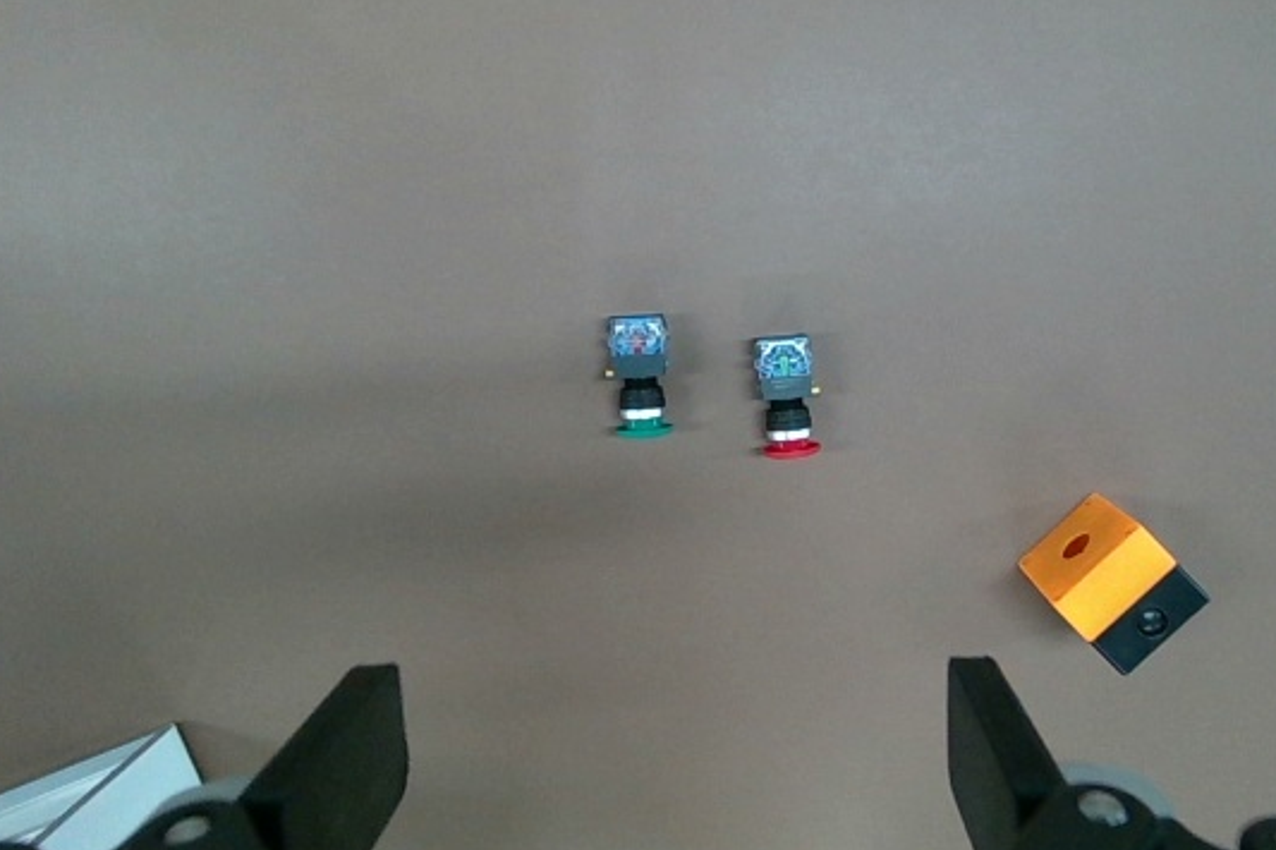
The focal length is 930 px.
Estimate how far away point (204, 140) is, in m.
0.59
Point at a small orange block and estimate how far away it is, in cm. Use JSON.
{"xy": [1102, 561], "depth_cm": 54.2}
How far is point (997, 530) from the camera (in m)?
0.62
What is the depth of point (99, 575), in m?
0.63
